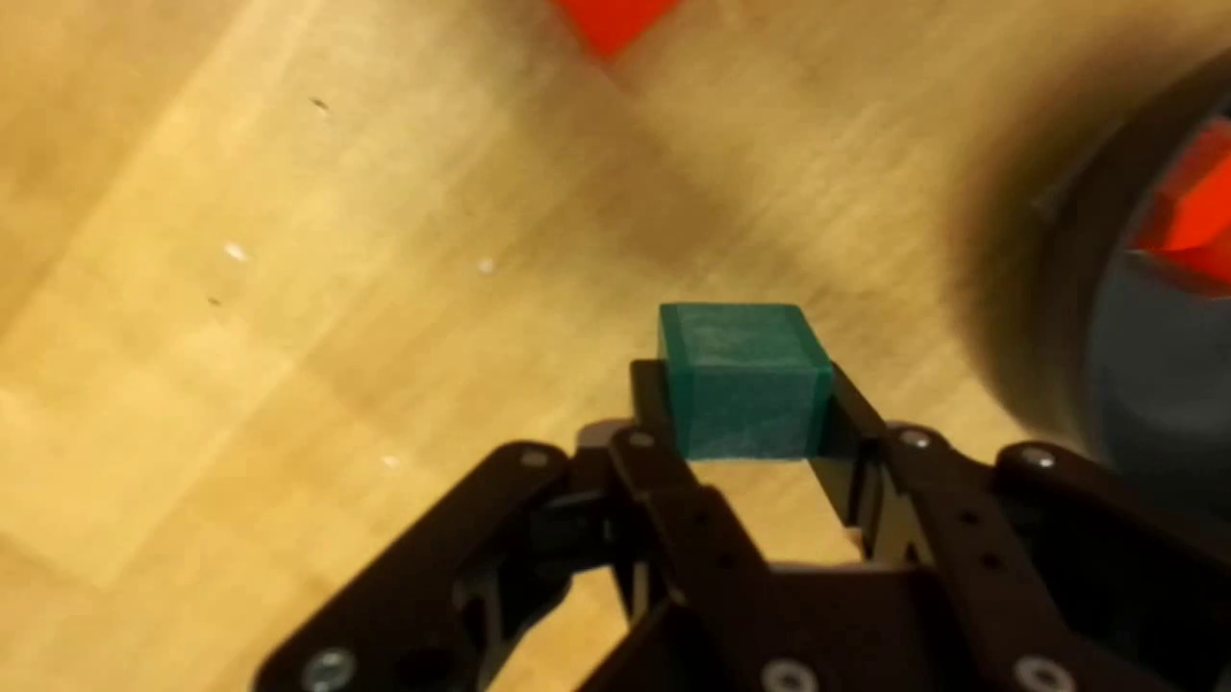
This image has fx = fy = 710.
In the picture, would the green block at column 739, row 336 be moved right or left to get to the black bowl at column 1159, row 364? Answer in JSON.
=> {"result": "right"}
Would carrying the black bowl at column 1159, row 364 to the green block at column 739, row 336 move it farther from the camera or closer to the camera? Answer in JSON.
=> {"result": "closer"}
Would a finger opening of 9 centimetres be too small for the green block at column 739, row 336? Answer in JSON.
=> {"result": false}
